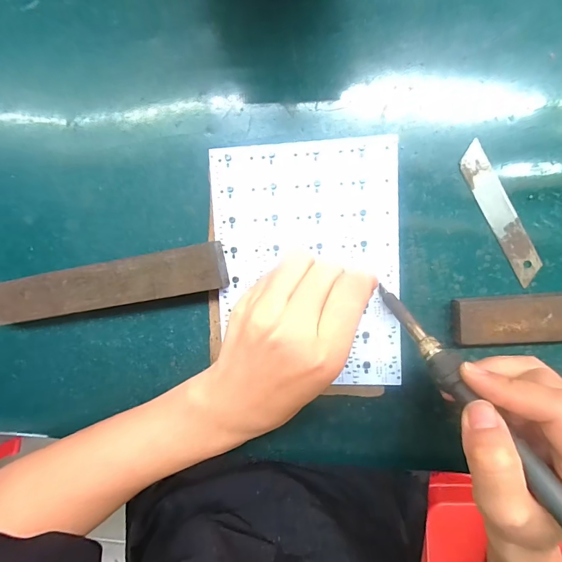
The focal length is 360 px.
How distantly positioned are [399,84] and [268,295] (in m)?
0.169

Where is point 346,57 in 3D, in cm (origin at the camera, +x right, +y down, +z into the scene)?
(4.5, -15.3, 25.0)

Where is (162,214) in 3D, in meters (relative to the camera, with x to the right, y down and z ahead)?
(-0.089, -0.050, 0.275)

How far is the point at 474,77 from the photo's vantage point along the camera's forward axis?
0.239 metres

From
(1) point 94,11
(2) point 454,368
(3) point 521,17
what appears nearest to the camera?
(2) point 454,368

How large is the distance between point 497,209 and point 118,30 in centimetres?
29.5

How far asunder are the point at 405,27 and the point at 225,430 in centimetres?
28.2

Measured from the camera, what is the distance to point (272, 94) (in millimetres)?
258

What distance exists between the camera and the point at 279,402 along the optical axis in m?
0.197

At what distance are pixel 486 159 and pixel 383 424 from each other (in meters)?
0.199

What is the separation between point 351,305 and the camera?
0.630 ft

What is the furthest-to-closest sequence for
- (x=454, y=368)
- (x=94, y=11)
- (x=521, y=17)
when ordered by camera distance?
(x=94, y=11)
(x=521, y=17)
(x=454, y=368)

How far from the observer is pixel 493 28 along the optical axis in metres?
0.233

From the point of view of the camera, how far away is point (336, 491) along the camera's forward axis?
0.362m

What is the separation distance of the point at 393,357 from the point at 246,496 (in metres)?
0.219

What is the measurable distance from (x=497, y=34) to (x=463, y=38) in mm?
21

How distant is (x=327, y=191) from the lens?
24.7cm

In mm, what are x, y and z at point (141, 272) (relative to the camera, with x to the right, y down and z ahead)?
(-97, -6, 252)

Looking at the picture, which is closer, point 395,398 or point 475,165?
point 475,165

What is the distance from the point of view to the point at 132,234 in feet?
0.913

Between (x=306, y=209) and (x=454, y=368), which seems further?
(x=306, y=209)

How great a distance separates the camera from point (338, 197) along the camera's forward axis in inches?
9.71
